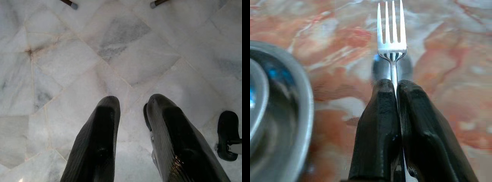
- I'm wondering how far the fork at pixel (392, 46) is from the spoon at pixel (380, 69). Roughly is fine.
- ~3 centimeters.
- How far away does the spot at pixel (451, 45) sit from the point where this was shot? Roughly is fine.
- ~18 centimeters.
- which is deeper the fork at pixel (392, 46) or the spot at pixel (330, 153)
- The fork at pixel (392, 46).
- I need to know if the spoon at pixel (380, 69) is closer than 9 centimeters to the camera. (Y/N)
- N.
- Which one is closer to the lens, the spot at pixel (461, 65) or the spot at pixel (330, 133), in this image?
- The spot at pixel (330, 133).
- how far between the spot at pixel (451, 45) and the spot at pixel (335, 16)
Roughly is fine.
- ~17 centimeters.
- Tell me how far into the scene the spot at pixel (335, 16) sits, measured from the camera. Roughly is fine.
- ~23 centimeters.
